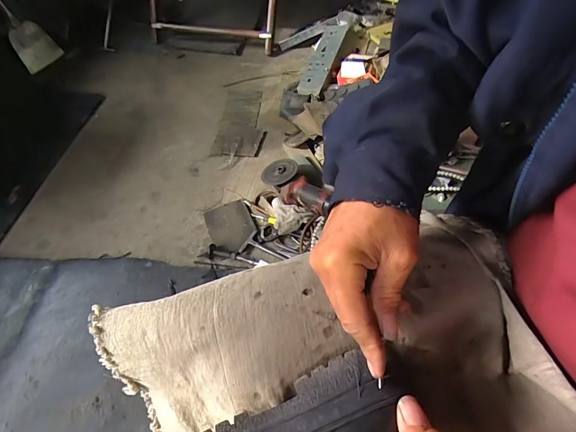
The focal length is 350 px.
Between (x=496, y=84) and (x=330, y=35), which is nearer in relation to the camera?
(x=496, y=84)

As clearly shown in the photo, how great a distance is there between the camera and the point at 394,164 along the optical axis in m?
0.26

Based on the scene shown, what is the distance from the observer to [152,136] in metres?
0.95

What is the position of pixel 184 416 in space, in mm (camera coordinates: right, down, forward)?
(-93, 180, 318)

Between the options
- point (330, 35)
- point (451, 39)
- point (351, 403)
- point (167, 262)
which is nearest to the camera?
point (351, 403)

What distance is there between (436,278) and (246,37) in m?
0.79

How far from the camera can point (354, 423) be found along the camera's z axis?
24.2 cm

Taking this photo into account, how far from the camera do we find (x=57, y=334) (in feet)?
2.24

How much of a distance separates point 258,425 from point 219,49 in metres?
0.88

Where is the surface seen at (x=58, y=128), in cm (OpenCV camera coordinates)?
(-60.3, -22.9, 92.8)

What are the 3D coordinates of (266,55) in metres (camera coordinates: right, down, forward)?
(-0.058, -0.426, 0.936)

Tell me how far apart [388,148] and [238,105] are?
76.4cm

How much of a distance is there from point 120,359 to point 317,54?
870 millimetres

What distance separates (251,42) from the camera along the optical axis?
0.91 m

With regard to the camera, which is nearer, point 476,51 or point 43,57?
point 476,51

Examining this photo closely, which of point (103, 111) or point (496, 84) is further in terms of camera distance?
point (103, 111)

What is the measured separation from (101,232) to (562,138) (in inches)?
32.26

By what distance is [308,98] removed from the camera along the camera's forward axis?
902mm

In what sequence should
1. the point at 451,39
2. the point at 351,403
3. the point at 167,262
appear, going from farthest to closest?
the point at 167,262, the point at 451,39, the point at 351,403

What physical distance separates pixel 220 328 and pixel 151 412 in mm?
125

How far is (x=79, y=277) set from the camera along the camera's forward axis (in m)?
0.74

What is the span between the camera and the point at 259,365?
27.7 cm

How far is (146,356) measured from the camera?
11.67 inches
